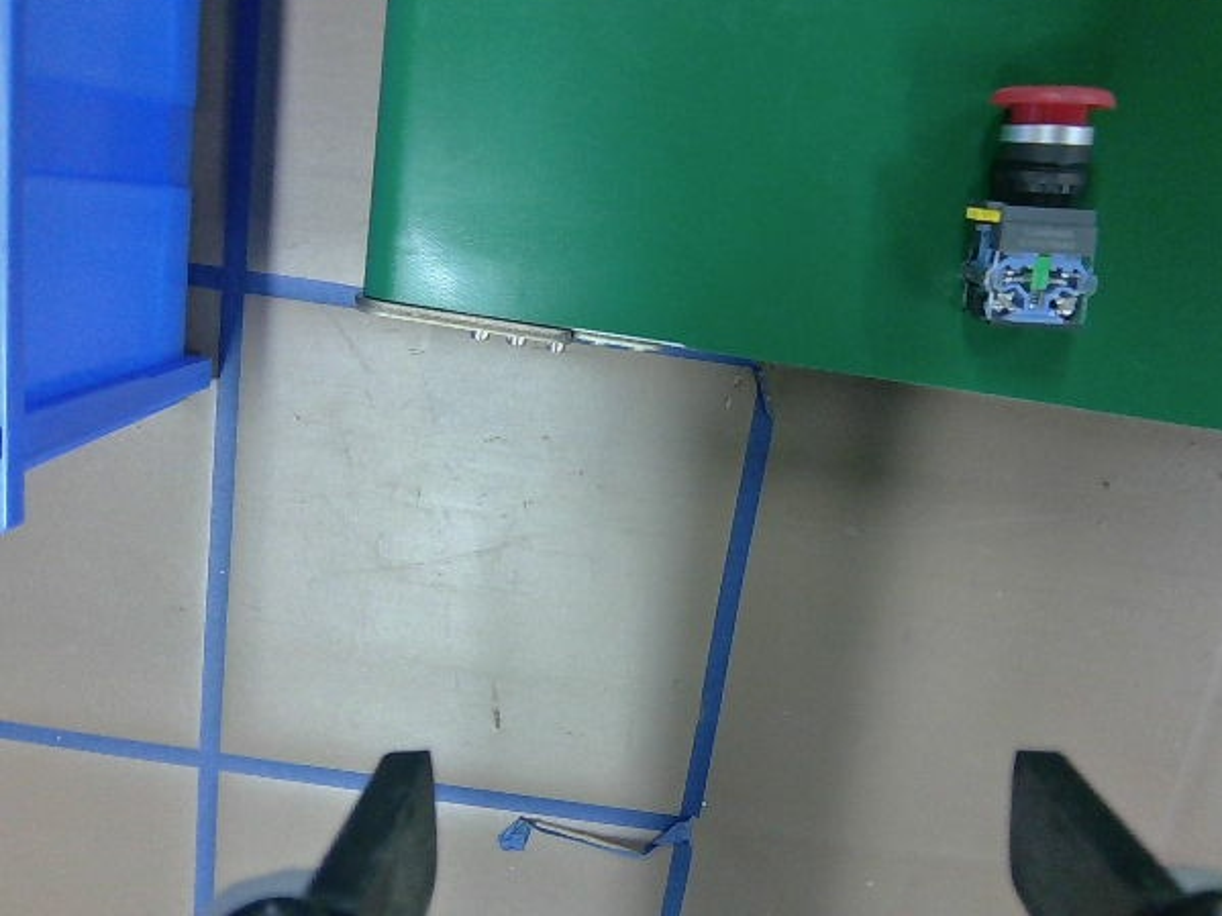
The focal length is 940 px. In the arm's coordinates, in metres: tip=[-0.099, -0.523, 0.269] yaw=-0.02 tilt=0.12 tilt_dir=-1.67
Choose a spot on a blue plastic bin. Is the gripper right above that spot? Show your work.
Blue plastic bin: pixel (103, 9)
Going straight down, the gripper lands at: (690, 423)
Offset right in the image ≈ -0.198 m
Offset up in the image ≈ 0.163 m
Image right, in the arm's axes = (cos(yaw), sin(yaw)) = (cos(-0.02), sin(-0.02)) = (1.000, -0.020)
Image up, in the arm's axes = (-sin(yaw), cos(yaw)) = (0.020, 1.000)
Move = offset right × image right + offset up × image up = -0.198 × (1.000, -0.020) + 0.163 × (0.020, 1.000) = (-0.195, 0.167) m
New position = tip + move = (-0.099, -0.523) + (-0.195, 0.167) = (-0.294, -0.356) m
Length of the move = √((-0.195)² + 0.167²) = 0.257 m
Lined up (within 0.02 m)? 0.257 ≥ 0.02, so no
